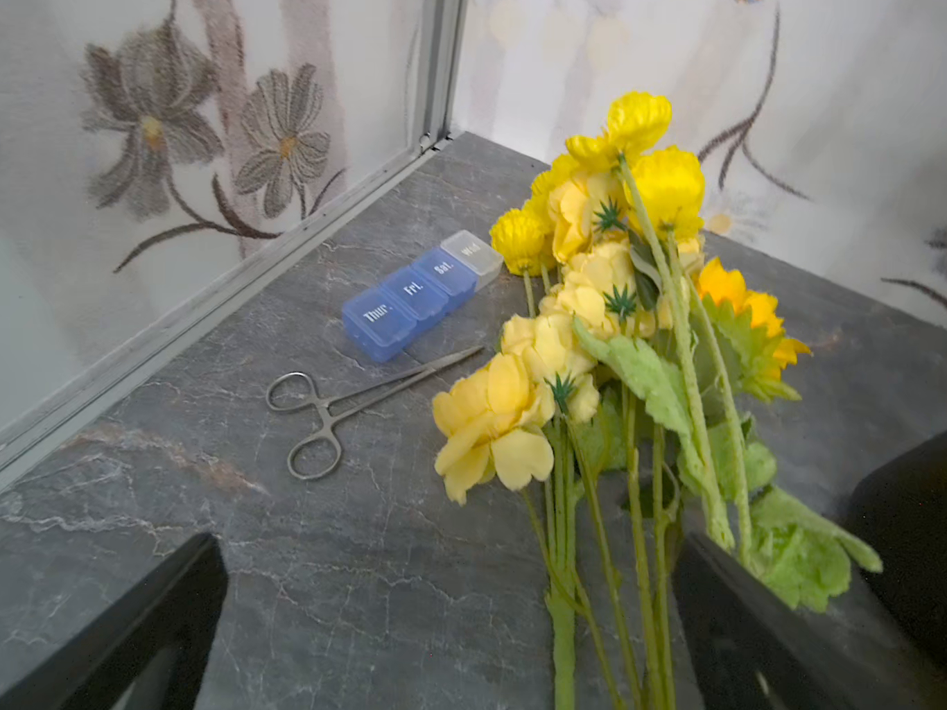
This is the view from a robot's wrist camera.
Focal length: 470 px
For the next grasp on the blue pill organizer located at (407, 302), shift left or shift right? left
Along the approach vector, what's the offset from the TCP to the blue pill organizer located at (407, 302) (metres)? Number only. 0.18
